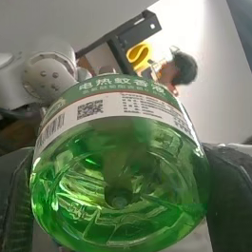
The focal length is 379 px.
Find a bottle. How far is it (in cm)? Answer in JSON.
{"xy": [114, 183], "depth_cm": 8.9}
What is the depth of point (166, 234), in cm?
9.5
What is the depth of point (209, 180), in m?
0.088
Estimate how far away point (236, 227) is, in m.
0.074
